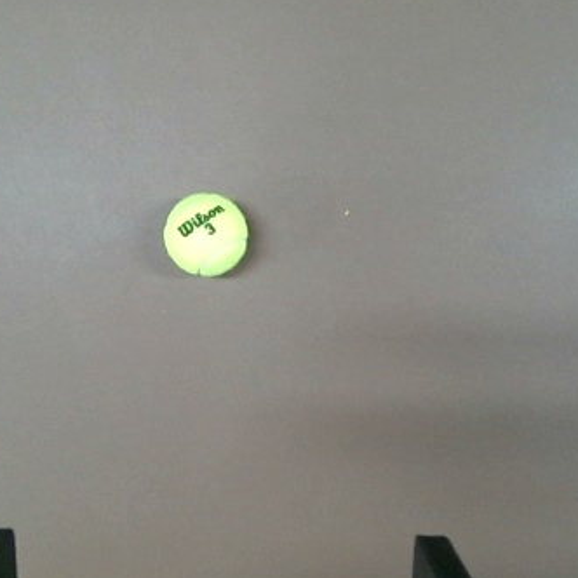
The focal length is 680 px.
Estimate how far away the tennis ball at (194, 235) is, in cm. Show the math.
Physical span ≈ 6.7 cm
Opposite edges: (164, 235), (248, 235)
Span in the image = 248 − 164 = 84 px
Distance = focal length × physical span / span in the image = 680 × 6.7 / 84 = 54.2 cm
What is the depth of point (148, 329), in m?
0.605
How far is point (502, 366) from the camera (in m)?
0.603
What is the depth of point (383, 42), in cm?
57.6
